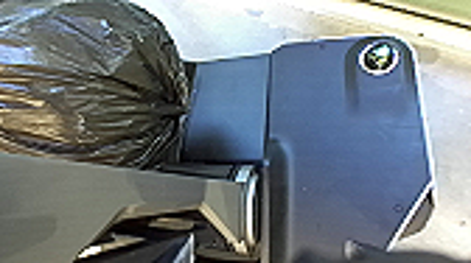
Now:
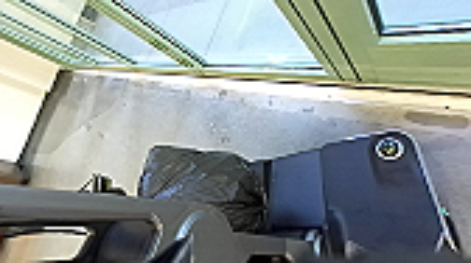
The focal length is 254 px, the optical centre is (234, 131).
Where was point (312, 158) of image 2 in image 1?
[258, 64]
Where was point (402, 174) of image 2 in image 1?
[388, 96]
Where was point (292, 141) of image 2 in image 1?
[227, 51]
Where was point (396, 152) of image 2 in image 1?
[388, 65]
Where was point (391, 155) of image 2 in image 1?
[379, 68]
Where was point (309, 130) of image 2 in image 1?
[252, 39]
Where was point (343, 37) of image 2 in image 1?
out of view
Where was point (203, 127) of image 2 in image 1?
hidden
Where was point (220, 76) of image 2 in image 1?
out of view
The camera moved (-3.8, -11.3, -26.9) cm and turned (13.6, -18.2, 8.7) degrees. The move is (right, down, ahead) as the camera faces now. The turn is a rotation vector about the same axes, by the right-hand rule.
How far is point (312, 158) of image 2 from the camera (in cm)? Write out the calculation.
In image 1: (258, 64)
Lens distortion: small
Corrected for the turn = (258, 64) rotated by (-13.6, 18.2, -8.7) degrees = (336, 114)
Shift in y = 114 - 158 = -44 px
Pixels from centre = 114 - 131 = -17 px
Depth = (focal length * move down - pixels from centre * move ahead) / shift = (254 * (-11.3) - (-17) * (-26.9)) / (-44) = (-2870.2 - 457.3) / (-44) = -3327.5 / (-44) = 75.6 cm
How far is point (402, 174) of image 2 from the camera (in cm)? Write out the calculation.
In image 1: (388, 96)
Lens distortion: small
Corrected for the turn = (388, 96) rotated by (-13.6, 18.2, -8.7) degrees = (520, 119)
Shift in x = 520 - 402 = 118 px
Pixels from centre = 520 - 234 = 286 px
Depth = (focal length * move right - pixels from centre * move ahead) / shift = (254 * (-3.8) - 286 * (-26.9)) / 118 = (-965.2 - (-7693.4)) / 118 = 6728.2 / 118 = 57.0 cm
